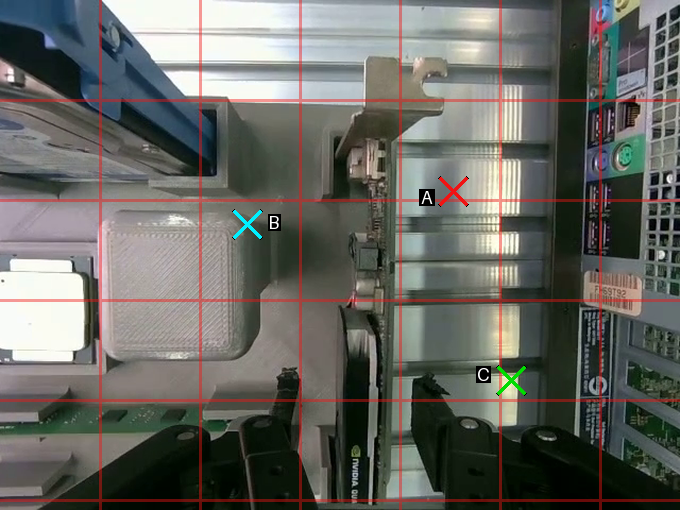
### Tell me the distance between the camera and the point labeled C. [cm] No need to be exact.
23 cm.

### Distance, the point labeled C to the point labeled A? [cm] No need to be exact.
11 cm.

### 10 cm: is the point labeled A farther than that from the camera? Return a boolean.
True

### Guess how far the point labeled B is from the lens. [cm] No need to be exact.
8 cm.

